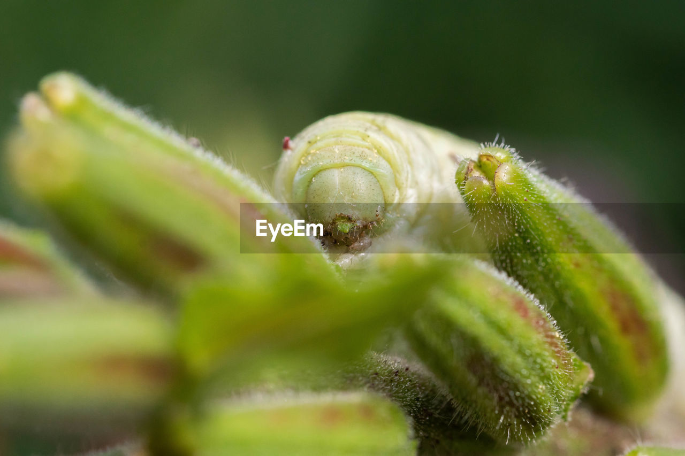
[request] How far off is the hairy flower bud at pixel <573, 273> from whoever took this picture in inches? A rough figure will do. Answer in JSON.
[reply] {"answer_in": 2}
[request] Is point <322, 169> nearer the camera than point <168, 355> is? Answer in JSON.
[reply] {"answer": false}
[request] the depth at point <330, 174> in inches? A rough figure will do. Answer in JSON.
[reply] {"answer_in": 2}
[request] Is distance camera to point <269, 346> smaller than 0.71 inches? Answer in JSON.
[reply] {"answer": false}
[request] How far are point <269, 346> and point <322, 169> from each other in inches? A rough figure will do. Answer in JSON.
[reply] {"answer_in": 1}
